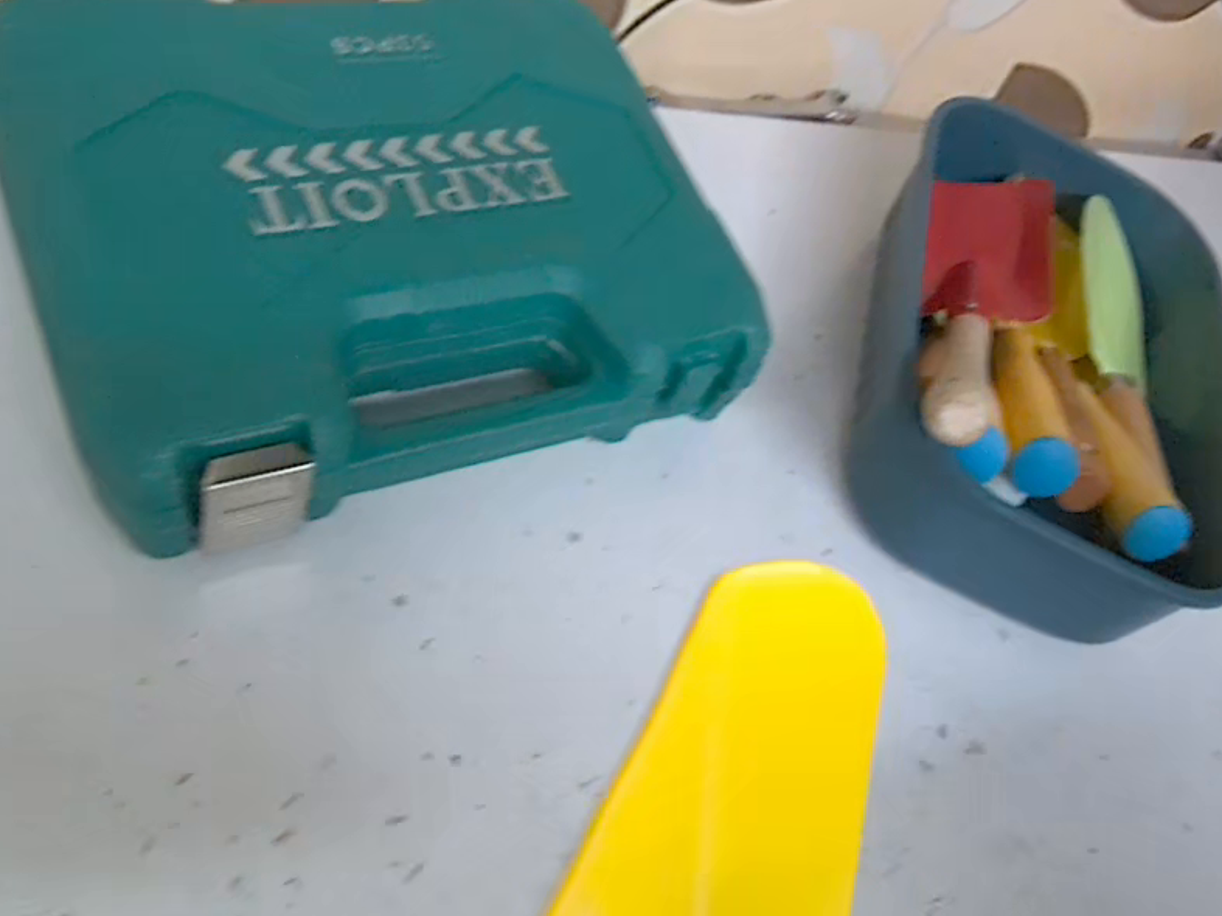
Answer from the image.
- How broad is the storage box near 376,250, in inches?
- About 9.4 in
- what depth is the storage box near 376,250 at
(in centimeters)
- About 34.7 cm
